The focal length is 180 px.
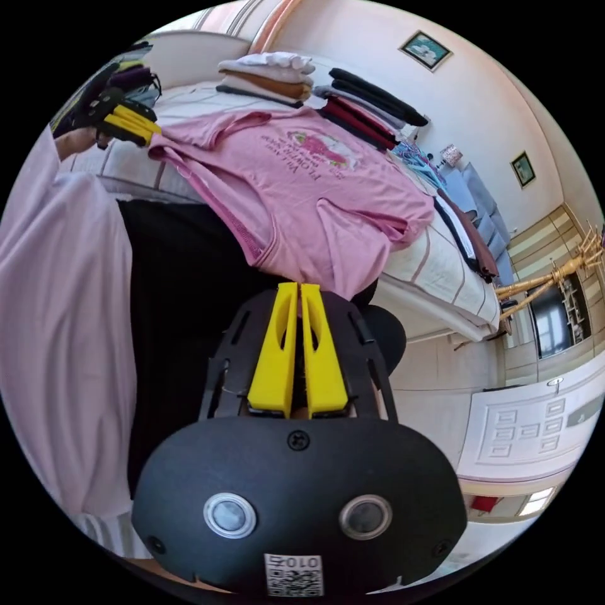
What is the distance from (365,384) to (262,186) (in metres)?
0.23

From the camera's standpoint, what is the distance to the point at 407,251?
27.5 cm

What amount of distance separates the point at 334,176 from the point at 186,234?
21.7 centimetres

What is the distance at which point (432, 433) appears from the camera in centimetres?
73.5

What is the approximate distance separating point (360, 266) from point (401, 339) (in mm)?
109

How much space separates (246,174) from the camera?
190 mm

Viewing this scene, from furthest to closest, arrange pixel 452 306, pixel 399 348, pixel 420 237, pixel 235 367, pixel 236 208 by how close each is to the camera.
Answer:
pixel 452 306
pixel 420 237
pixel 399 348
pixel 236 208
pixel 235 367

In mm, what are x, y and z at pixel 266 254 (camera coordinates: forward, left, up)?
(148, 32, 47)

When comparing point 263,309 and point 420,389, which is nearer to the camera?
point 263,309

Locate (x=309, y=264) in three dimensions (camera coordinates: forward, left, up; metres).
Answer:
(0.167, -0.006, 0.043)

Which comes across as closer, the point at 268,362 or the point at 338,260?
the point at 268,362

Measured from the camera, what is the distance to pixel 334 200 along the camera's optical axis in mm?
213

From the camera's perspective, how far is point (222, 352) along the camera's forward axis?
0.07 m

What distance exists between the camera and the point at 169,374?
0.385ft

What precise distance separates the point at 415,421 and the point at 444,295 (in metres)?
0.79

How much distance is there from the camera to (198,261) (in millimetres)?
141

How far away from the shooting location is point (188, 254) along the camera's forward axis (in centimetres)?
13.6

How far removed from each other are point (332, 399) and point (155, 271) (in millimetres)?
166

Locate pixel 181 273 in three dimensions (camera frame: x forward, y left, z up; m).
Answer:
(0.134, 0.108, 0.032)

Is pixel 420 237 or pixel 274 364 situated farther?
pixel 420 237

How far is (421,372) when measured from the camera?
2.756 feet

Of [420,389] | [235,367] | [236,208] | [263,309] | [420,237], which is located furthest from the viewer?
[420,389]

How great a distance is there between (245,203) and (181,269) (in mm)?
95
